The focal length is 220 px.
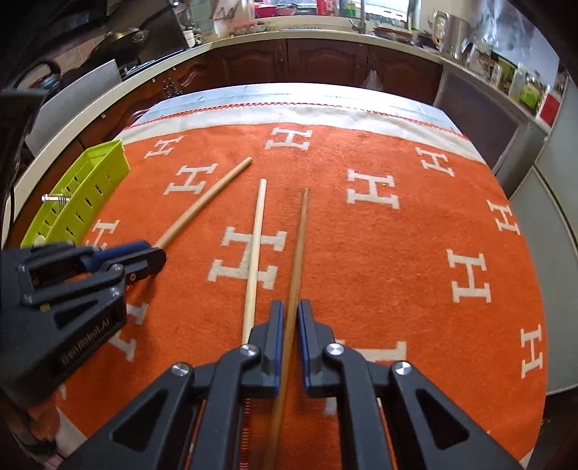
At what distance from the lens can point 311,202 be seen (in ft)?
0.563

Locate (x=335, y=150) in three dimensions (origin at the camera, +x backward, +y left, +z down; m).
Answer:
(-0.209, -0.047, -0.101)

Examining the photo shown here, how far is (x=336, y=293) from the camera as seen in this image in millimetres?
132

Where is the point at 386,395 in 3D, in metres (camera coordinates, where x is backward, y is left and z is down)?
(-0.063, -0.036, 0.054)

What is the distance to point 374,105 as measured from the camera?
28.6 cm

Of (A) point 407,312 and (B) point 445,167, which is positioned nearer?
(A) point 407,312

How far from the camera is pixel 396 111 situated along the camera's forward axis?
281mm

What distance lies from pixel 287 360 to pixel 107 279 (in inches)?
4.26

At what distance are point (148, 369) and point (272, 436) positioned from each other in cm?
8.8

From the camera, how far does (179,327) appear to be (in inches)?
4.87

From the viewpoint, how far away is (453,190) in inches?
7.03

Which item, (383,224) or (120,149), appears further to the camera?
(120,149)

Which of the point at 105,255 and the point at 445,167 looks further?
the point at 445,167

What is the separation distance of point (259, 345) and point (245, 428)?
59 mm

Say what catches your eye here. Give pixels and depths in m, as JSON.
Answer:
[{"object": "darker brown chopstick", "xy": [300, 246], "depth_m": 0.148}]

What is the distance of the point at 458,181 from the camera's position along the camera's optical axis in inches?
7.36

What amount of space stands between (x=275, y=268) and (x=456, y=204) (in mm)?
184

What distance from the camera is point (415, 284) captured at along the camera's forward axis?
13.2cm
